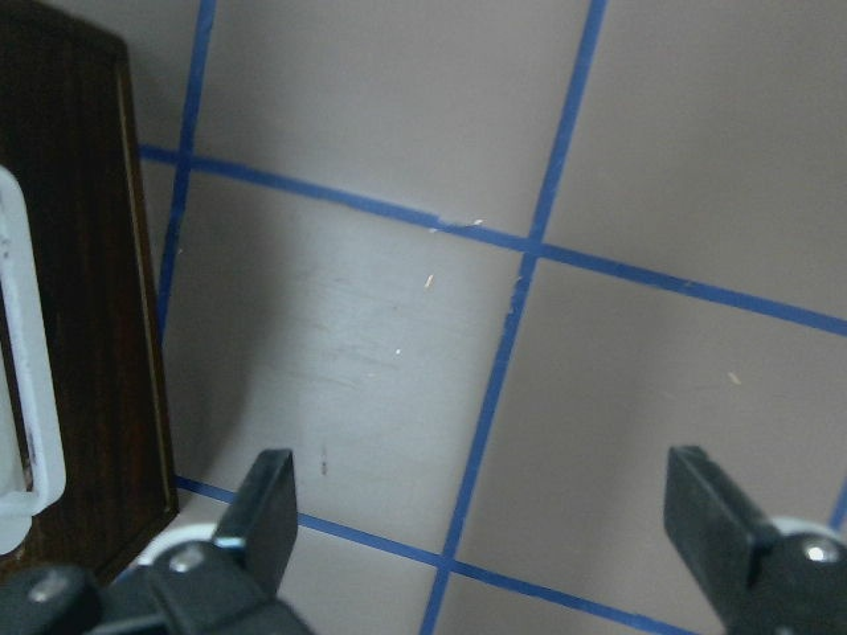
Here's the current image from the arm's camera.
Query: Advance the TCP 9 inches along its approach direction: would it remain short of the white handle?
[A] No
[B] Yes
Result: A
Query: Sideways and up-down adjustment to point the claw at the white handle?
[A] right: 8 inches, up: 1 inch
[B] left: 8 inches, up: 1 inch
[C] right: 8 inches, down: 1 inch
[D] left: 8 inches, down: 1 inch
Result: B
